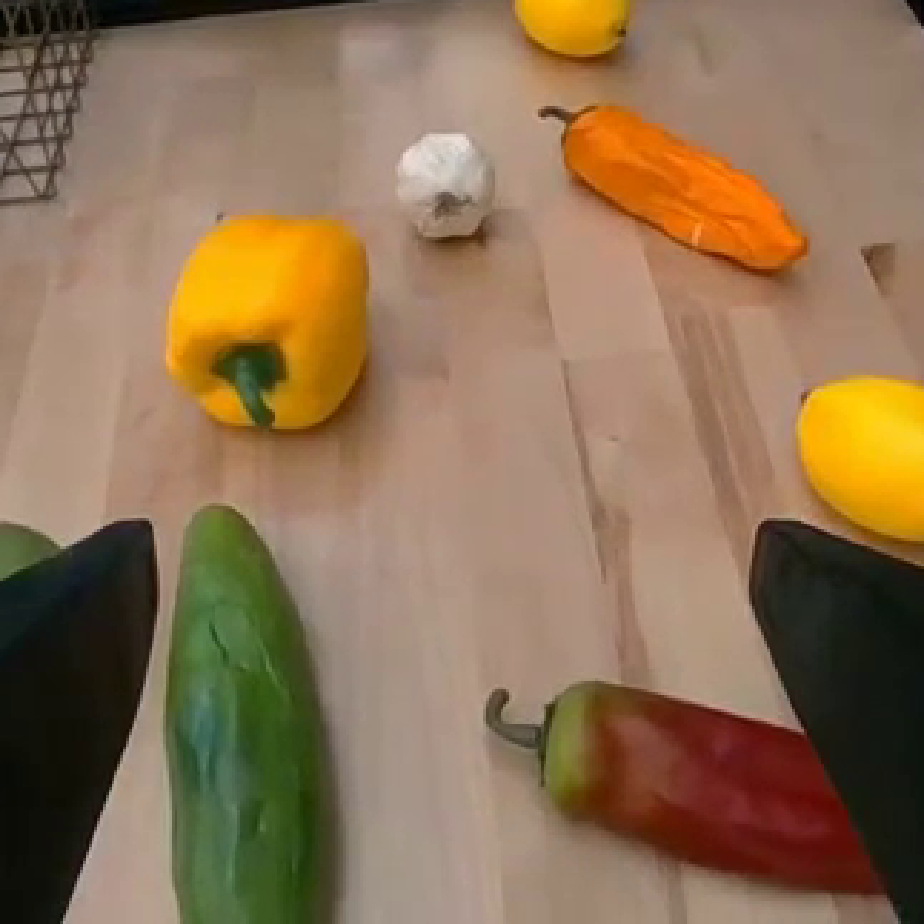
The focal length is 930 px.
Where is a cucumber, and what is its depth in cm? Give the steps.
Pixel: (238, 710)
Edges: (167, 720), (321, 712)
Apparent span = √((321 − 167)² + (720 − 712)²) = 154 px
Actual span ≈ 4.6 cm
Depth = focal length × actual span / apparent span = 930 × 4.6 / 154 = 27.8 cm
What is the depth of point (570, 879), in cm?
27.1
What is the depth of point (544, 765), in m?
0.270
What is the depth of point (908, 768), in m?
0.081
